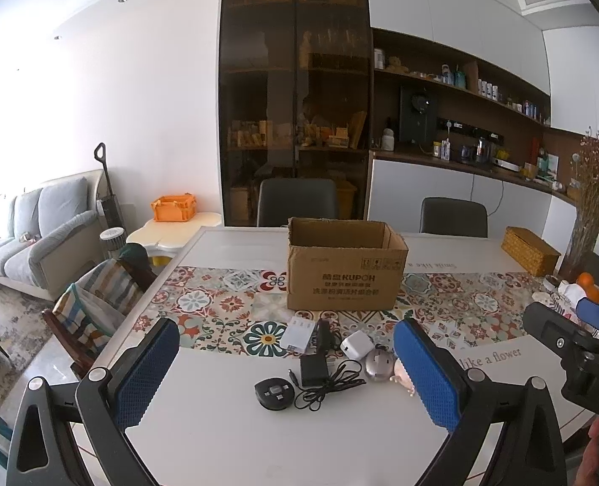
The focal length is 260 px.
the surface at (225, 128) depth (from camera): 133 cm
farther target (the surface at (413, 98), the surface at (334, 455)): the surface at (413, 98)
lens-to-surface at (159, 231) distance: 151 cm
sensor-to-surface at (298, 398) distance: 34 cm
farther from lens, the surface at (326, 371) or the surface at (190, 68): the surface at (190, 68)
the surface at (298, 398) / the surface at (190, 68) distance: 200 cm
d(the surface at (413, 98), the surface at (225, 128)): 120 cm
